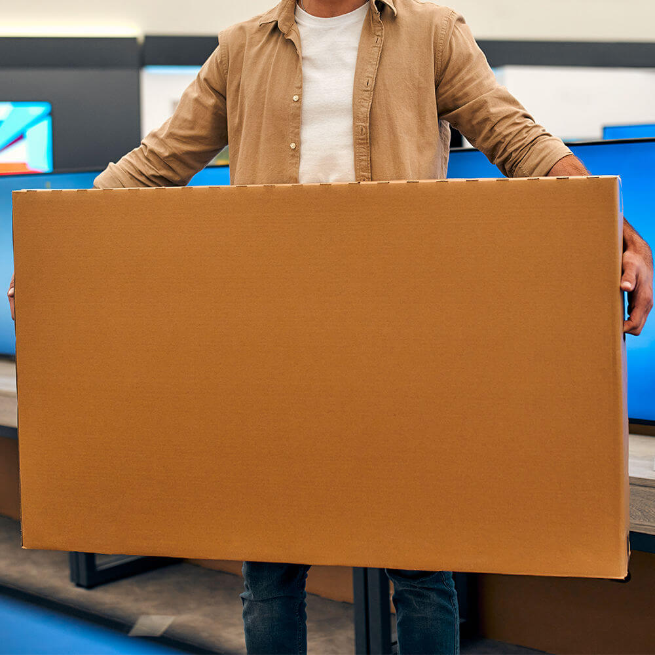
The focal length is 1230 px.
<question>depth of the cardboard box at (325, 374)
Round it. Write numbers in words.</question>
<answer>Seven feet</answer>
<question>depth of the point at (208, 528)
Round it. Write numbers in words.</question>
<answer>Seven feet</answer>
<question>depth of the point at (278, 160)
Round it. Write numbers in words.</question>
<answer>Nine feet</answer>
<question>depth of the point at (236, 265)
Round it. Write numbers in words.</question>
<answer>Seven feet</answer>
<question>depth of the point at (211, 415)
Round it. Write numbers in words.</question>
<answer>Seven feet</answer>
